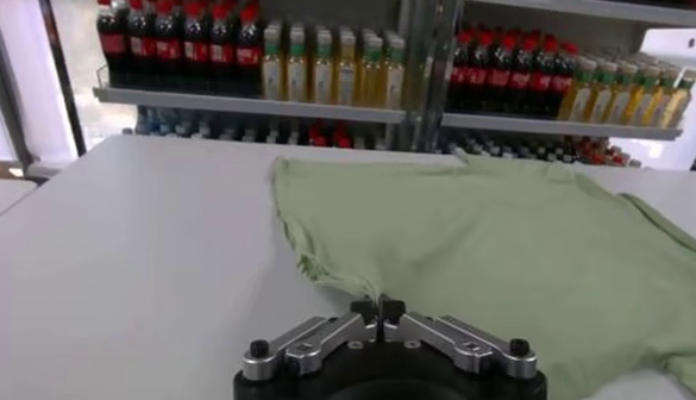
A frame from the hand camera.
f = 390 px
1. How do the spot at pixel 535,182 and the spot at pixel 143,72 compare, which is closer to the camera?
The spot at pixel 535,182.
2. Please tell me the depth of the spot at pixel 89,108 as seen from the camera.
165.0 centimeters.
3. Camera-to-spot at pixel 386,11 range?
138.3 centimeters.
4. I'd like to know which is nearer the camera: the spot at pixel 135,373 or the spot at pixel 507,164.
The spot at pixel 135,373.
